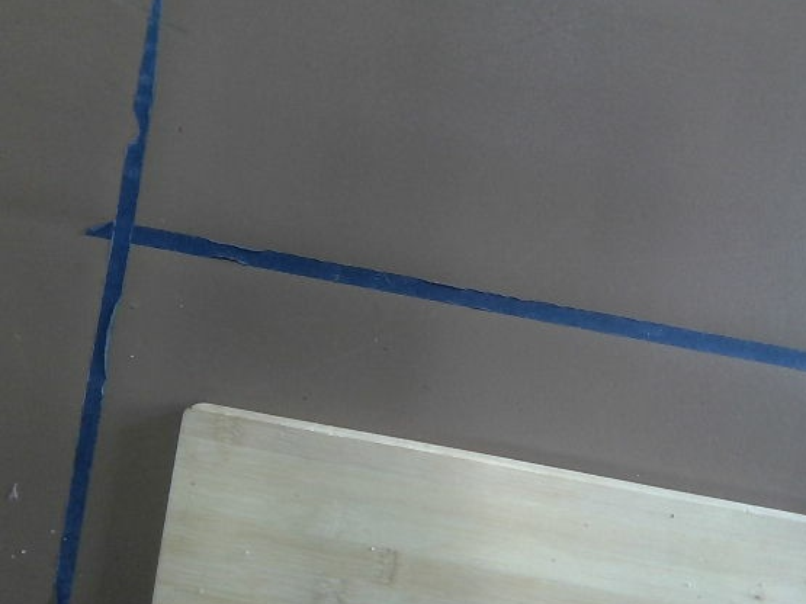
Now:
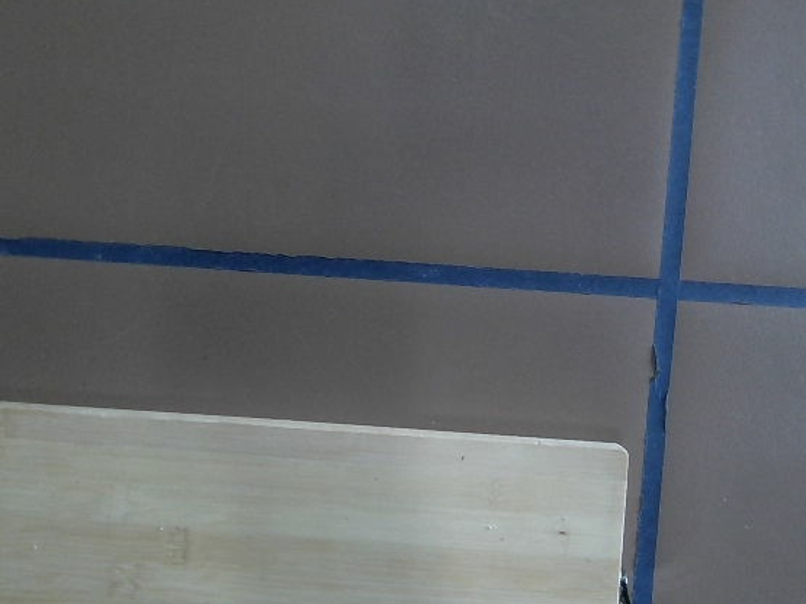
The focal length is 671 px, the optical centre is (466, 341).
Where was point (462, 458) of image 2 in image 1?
[670, 515]
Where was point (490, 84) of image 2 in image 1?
[738, 157]
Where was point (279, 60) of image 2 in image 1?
[537, 107]
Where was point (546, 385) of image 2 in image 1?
[752, 453]
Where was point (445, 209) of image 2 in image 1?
[678, 272]
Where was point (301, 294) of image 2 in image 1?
[528, 336]
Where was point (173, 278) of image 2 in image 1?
[406, 306]
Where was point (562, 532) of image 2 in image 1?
[757, 596]
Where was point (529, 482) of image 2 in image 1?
[731, 546]
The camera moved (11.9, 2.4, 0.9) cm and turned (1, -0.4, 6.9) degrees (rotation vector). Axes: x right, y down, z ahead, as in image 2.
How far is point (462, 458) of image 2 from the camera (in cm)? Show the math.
Match in image 1: (670, 515)
Lens distortion: small
Without the rotation = (670, 515) rotated by (-1, 0.4, -6.9) degrees = (696, 502)
Shift in x = 696 - 462 = 234 px
Pixels from centre = 696 - 466 = 230 px
Depth = (focal length * move right - pixels from centre * move ahead) / shift = (671 * 11.9 - 230 * 0.9) / 234 = (7984.9 - 207) / 234 = 7777.9 / 234 = 33.2 cm
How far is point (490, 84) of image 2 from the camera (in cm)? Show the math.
Match in image 1: (738, 157)
Lens distortion: small
Without the rotation = (738, 157) rotated by (-1, 0.4, -6.9) degrees = (719, 138)
Shift in x = 719 - 490 = 229 px
Pixels from centre = 719 - 466 = 253 px
Depth = (focal length * move right - pixels from centre * move ahead) / shift = (671 * 11.9 - 253 * 0.9) / 229 = (7984.9 - 227.7) / 229 = 7757.2 / 229 = 33.9 cm
